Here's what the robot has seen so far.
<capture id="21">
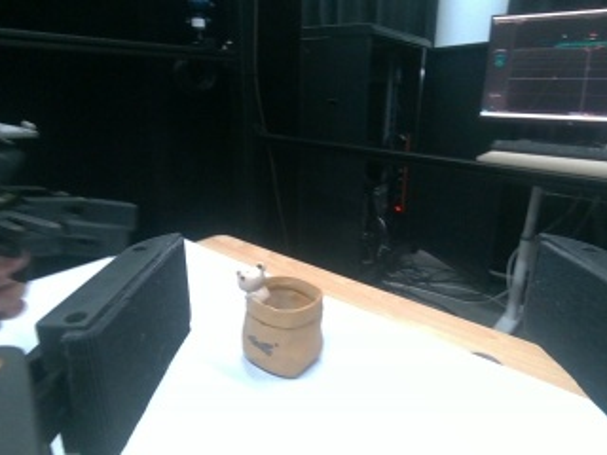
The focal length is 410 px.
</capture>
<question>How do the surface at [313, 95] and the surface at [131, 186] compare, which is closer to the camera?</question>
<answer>the surface at [131, 186]</answer>
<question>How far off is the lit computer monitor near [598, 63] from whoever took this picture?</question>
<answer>1.30 m</answer>
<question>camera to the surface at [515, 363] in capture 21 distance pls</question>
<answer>0.45 m</answer>
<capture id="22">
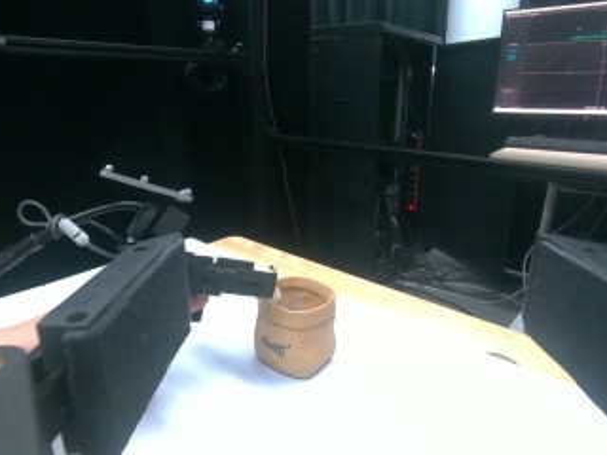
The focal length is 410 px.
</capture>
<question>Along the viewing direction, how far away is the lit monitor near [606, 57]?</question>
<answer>1.29 m</answer>
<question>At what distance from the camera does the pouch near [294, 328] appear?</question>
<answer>0.38 m</answer>
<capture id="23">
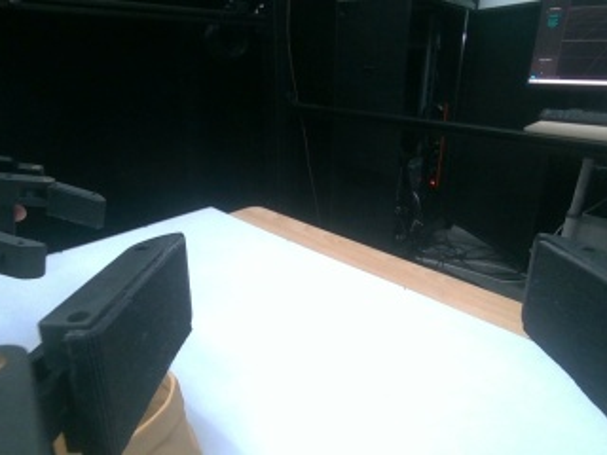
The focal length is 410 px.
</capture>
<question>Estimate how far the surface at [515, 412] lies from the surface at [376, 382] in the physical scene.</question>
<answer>0.11 m</answer>
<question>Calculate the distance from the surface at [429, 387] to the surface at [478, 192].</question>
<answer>1.81 m</answer>
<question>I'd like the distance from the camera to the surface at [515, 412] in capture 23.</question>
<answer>0.32 m</answer>
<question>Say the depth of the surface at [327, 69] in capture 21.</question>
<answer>1.64 m</answer>
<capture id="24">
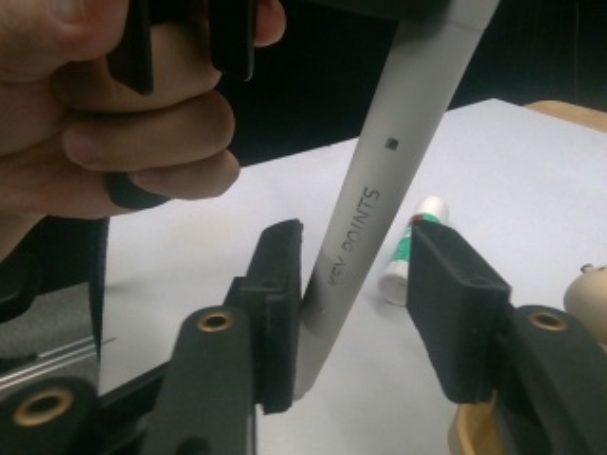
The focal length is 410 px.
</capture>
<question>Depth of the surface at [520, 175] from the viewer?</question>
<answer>0.37 m</answer>
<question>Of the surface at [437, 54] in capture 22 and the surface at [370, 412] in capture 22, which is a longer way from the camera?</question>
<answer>the surface at [437, 54] in capture 22</answer>
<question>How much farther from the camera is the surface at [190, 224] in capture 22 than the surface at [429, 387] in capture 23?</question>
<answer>1.19 m</answer>
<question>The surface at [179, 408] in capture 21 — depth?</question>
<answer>0.36 m</answer>
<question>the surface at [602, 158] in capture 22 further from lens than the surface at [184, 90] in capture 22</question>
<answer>no</answer>
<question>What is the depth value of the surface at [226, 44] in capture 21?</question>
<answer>1.47 m</answer>
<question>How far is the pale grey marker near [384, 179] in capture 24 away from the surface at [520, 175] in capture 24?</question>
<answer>0.34 m</answer>
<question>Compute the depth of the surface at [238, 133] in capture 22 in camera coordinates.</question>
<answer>1.62 m</answer>
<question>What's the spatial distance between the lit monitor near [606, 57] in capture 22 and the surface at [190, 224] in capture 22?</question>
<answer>1.50 m</answer>
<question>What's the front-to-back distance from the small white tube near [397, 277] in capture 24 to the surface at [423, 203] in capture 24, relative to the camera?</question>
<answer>0.06 m</answer>
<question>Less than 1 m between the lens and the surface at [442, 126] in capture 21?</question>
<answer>no</answer>
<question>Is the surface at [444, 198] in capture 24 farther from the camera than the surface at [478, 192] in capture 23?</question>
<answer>no</answer>
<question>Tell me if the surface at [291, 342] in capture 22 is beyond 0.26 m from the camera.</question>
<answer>yes</answer>
